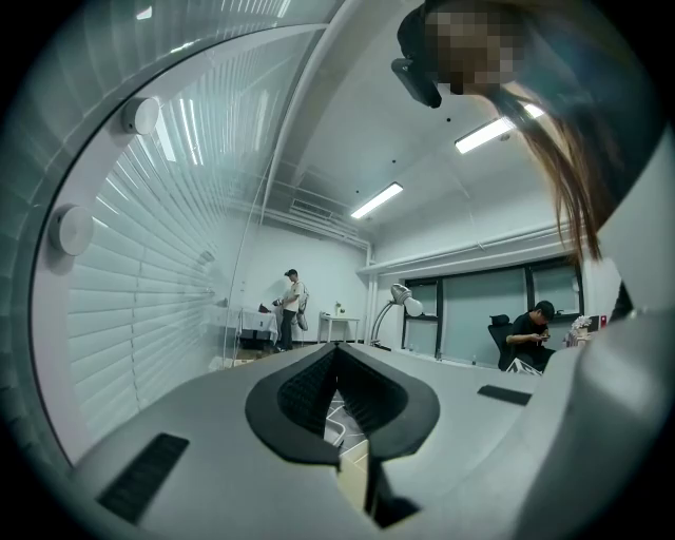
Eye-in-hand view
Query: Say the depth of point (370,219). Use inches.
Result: 138.0 in.
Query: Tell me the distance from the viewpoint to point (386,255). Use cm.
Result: 406.6 cm.
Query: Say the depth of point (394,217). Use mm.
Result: 3875 mm.
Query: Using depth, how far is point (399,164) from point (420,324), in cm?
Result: 333.4 cm.
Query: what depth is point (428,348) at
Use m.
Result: 2.940 m.
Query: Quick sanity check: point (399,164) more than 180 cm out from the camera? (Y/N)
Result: Y.
